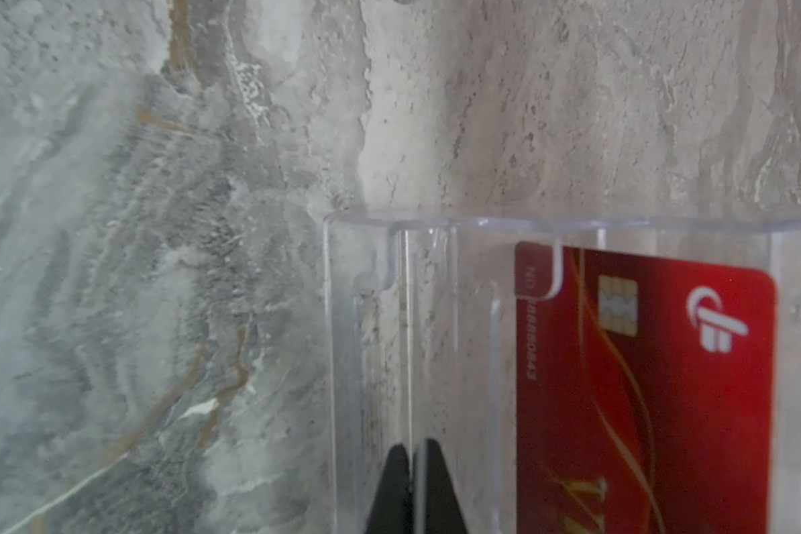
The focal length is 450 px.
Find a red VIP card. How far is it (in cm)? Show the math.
Position in the image: (644, 353)
Endpoints: (517, 430), (770, 440)
Span in the image = √((770 - 517)² + (440 - 430)²) = 253 px
Physical span ≈ 5.3 cm
Distance = focal length × physical span / span in the image = 450 × 5.3 / 253 = 9.4 cm
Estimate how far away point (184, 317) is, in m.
0.106
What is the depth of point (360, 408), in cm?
12.6
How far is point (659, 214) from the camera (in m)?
0.178
